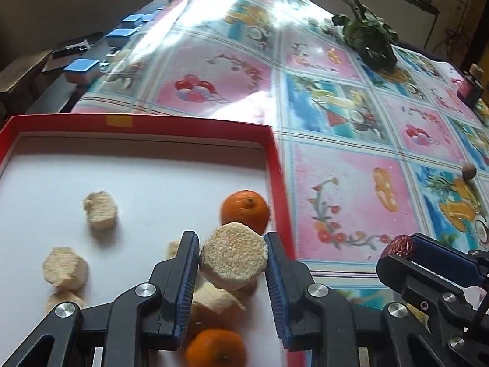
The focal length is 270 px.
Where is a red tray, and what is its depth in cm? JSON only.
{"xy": [141, 122], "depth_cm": 22.6}
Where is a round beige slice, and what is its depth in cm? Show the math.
Location: (234, 255)
Opposite edges: (204, 243), (259, 275)
Apparent size = √((259 − 204)² + (275 − 243)²) = 64 px
Actual size ≈ 2.6 cm
Depth = focal length × actual size / apparent size = 270 × 2.6 / 64 = 11.0 cm
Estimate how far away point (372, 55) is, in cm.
42.0
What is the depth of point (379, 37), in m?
0.398
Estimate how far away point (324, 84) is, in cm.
35.1
